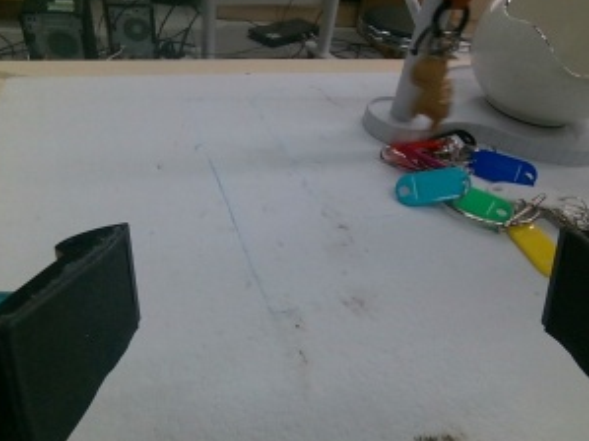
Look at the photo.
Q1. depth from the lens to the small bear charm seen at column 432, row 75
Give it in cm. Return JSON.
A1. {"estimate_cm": 29.3}

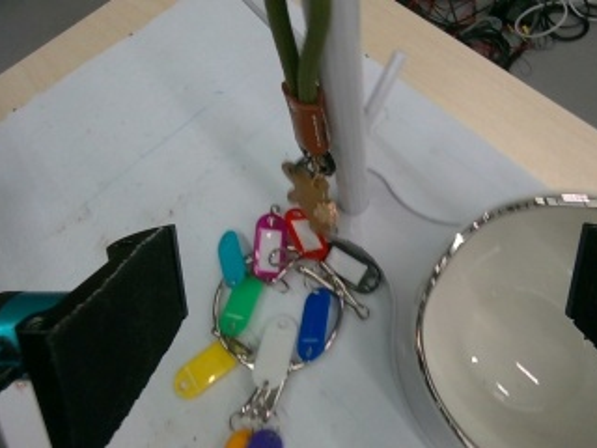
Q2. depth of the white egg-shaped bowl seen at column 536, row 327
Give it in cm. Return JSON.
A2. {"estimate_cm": 22.9}

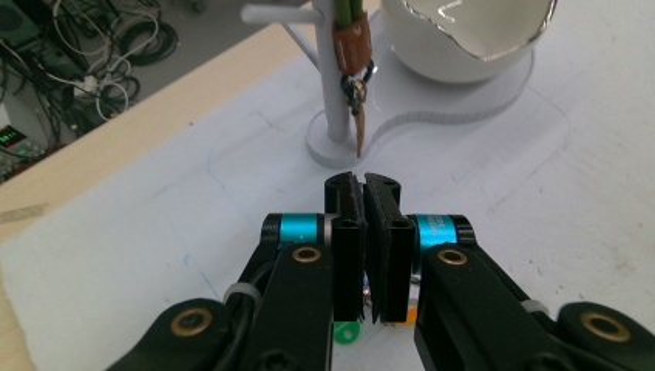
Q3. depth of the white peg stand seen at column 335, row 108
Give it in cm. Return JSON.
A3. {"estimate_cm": 25.0}

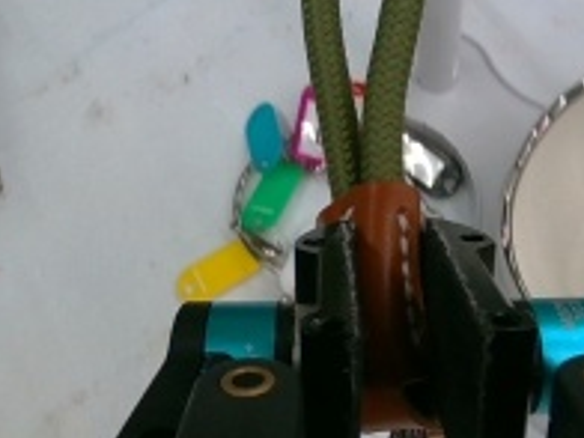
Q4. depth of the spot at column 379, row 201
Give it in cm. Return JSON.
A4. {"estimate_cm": 9.6}

